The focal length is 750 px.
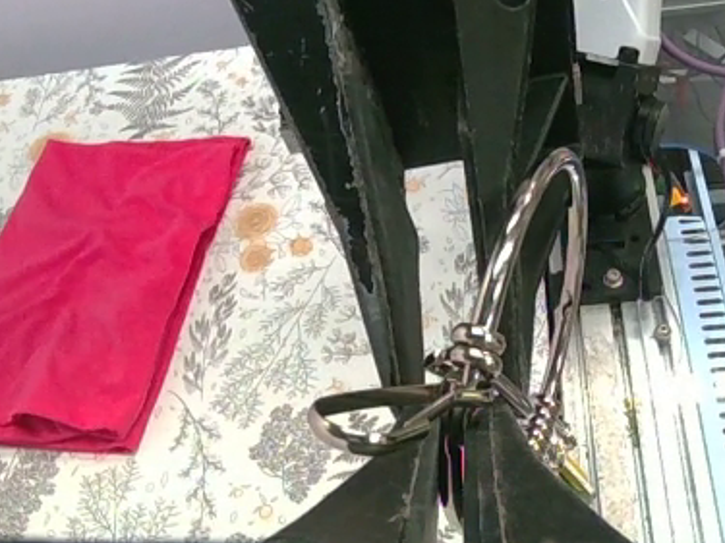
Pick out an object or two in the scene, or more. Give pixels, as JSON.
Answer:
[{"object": "thin silver wire keyring", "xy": [507, 254]}]

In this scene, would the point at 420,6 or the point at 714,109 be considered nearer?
the point at 420,6

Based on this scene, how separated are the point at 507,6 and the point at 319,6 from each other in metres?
0.033

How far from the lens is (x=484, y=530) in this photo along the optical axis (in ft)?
0.258

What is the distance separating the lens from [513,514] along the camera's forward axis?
82 mm

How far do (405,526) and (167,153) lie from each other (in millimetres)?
690

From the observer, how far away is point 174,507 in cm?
52.8

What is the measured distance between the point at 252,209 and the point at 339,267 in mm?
111

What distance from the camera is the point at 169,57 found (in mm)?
894

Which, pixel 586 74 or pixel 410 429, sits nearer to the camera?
pixel 410 429

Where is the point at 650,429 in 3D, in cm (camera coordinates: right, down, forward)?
(18.9, 10.4, 46.9)

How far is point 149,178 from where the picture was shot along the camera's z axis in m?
0.709

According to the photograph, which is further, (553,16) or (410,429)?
(553,16)

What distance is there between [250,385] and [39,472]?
6.44 inches

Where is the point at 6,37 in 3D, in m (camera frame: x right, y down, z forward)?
(-0.387, -0.256, 0.901)

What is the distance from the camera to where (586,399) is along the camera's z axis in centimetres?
49.3

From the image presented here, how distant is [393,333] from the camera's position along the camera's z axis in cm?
14.2

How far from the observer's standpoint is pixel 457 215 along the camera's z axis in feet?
2.027
